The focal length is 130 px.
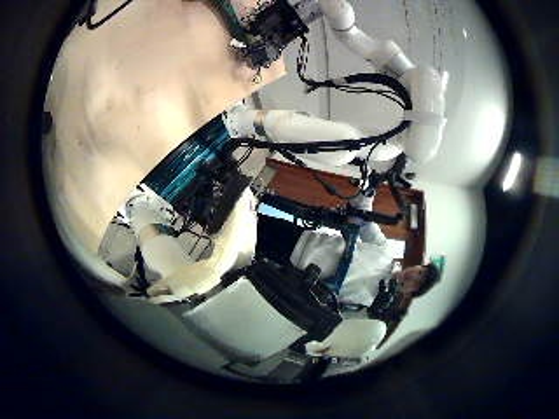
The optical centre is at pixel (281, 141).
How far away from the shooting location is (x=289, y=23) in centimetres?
30.1

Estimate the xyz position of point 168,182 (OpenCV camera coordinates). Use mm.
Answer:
(-337, 122, 307)

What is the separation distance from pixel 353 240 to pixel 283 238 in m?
0.361

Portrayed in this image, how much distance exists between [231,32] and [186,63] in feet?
0.678

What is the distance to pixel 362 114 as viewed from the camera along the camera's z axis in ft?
3.408

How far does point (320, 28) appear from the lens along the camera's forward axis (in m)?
0.772

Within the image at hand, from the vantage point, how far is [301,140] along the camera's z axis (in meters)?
0.334

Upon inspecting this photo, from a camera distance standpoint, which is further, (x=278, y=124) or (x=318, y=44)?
(x=318, y=44)

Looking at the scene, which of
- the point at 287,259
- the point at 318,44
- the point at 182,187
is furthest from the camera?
the point at 318,44

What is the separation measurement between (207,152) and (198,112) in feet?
0.519

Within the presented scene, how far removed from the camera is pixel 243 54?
33.8cm

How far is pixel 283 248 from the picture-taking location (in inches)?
22.22

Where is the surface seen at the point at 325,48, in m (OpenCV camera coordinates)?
(0.344, -0.727, 0.858)

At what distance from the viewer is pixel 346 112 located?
3.621 feet

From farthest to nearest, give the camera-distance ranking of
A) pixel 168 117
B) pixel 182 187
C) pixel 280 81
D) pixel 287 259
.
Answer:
pixel 280 81
pixel 287 259
pixel 182 187
pixel 168 117

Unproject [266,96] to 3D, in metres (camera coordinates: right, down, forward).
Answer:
(-0.161, -0.481, 1.375)

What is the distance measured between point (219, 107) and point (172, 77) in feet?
0.552

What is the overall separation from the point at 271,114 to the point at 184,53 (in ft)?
1.004

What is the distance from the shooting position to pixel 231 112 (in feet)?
1.545

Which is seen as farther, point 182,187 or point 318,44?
point 318,44

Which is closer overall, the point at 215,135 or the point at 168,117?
the point at 168,117

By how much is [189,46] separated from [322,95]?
106.4cm

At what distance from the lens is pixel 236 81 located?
42.5 centimetres
